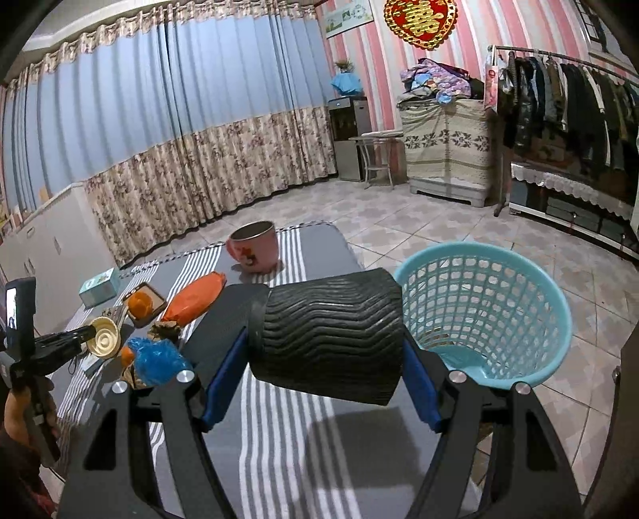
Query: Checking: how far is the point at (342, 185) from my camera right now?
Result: I'd say 104.8 in.
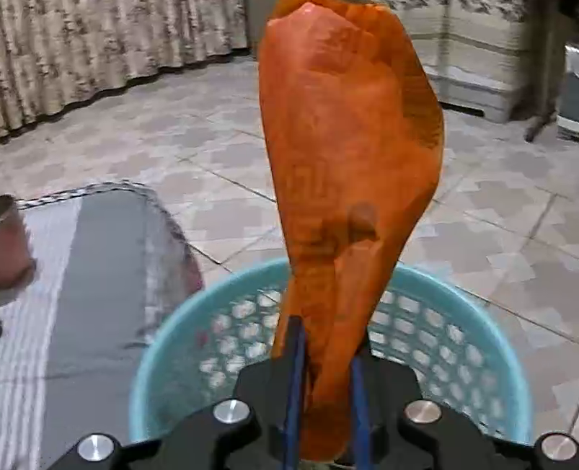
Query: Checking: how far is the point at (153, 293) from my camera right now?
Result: I'd say 15.1 in.
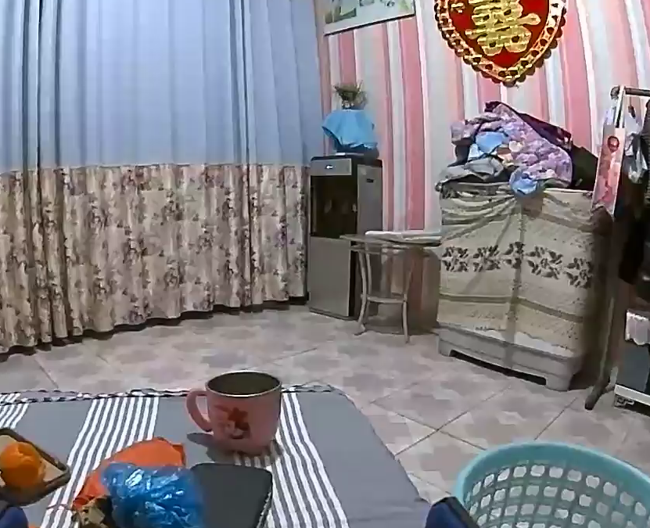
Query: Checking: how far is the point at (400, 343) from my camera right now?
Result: I'd say 100.0 in.
